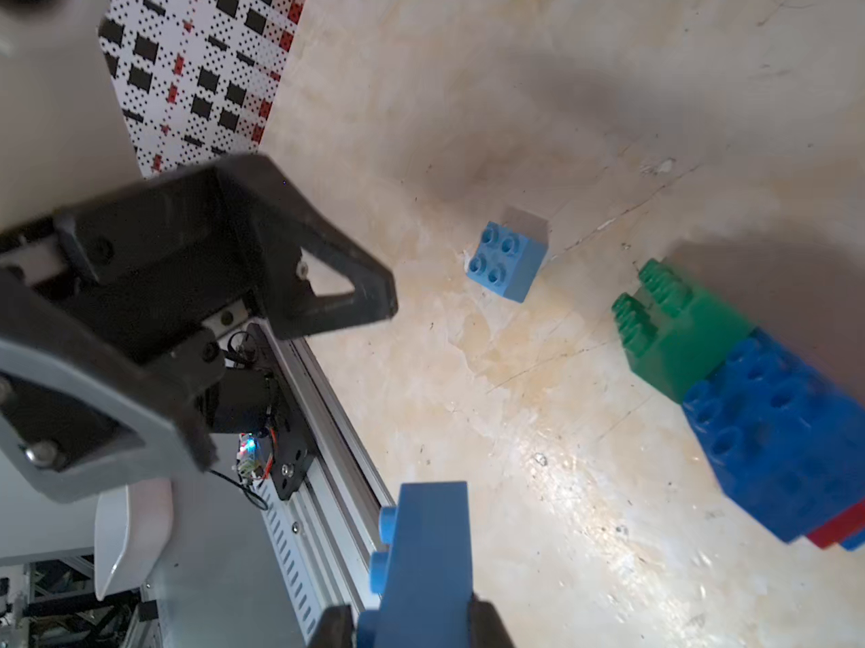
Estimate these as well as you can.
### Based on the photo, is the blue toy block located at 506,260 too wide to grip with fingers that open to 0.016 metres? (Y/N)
Y

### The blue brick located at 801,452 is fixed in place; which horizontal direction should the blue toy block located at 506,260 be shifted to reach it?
right

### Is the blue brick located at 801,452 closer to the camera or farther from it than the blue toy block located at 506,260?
closer

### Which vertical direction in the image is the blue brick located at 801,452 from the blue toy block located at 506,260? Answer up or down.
down

